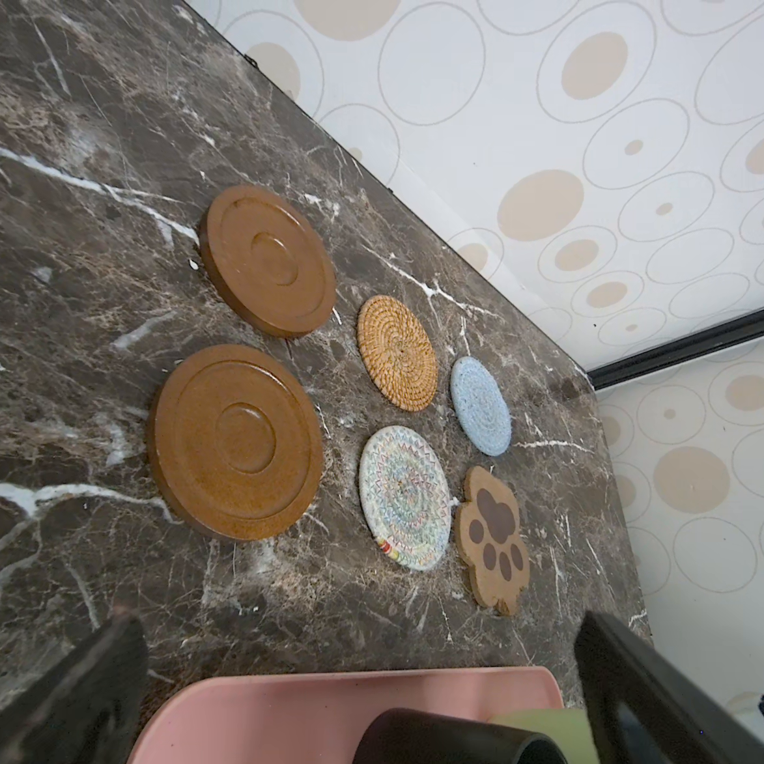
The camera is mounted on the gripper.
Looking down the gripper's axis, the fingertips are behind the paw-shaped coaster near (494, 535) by 25.4 cm.
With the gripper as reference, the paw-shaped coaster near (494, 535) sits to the right.
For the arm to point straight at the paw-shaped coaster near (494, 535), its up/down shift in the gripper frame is 21.6 cm down.
